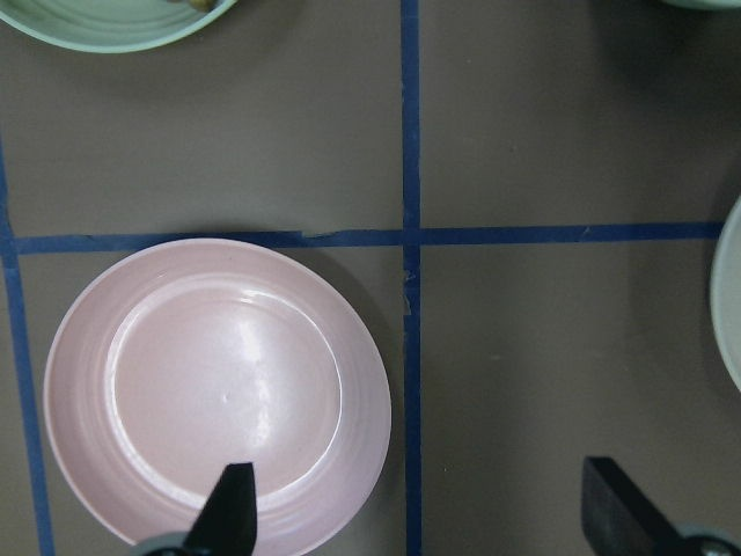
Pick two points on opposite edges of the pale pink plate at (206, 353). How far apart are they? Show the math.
Real size ≈ 18.7 cm
Edges: (45, 378), (389, 412)
Size in pixels = √((389 - 45)² + (412 - 378)²) = 346 px
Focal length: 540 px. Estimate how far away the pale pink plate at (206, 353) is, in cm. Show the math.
Depth = focal length × real size / size in pixels = 540 × 18.7 / 346 = 29.2 cm
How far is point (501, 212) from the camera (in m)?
0.278
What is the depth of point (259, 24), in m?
0.264
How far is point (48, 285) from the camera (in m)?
0.287
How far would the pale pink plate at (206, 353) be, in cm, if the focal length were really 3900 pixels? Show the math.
Depth = focal length × real size / size in pixels = 3900 × 18.7 / 346 = 210.8 cm
